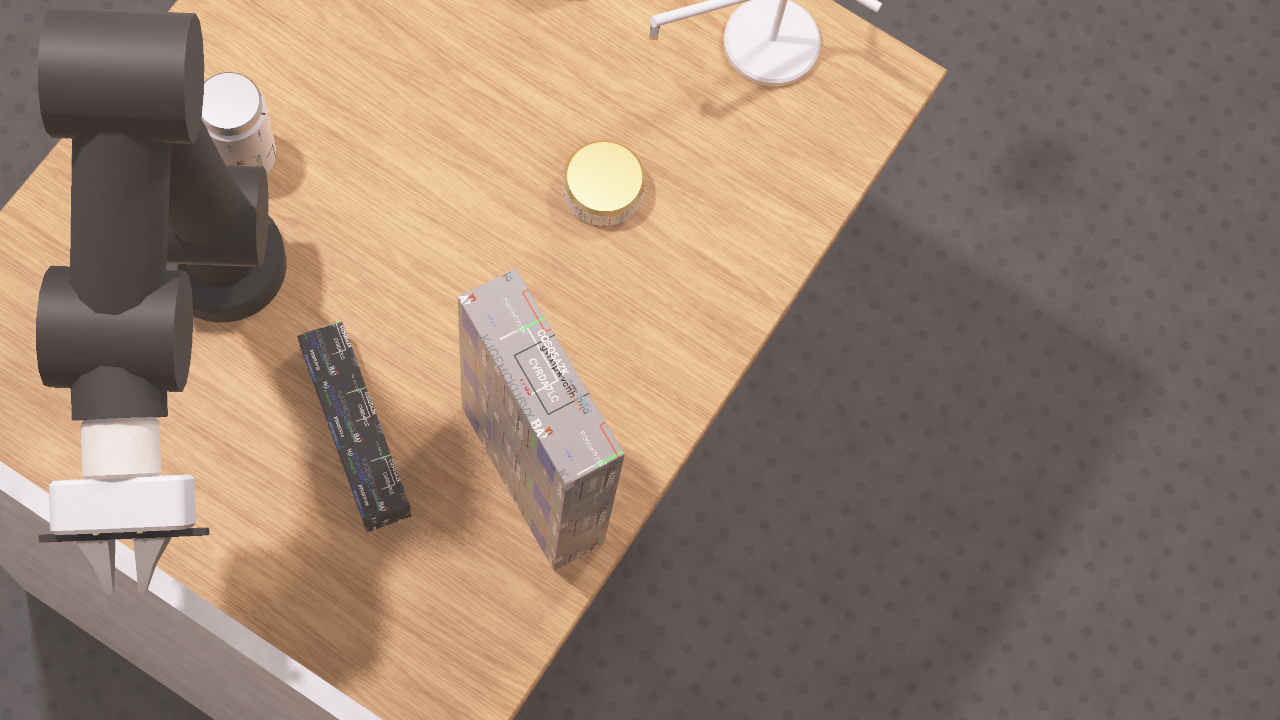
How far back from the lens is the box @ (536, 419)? The depth of the box @ (536, 419) is 1.7 metres.
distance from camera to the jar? Seen from the camera, the jar lies at a depth of 2.0 metres.
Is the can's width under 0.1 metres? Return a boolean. True
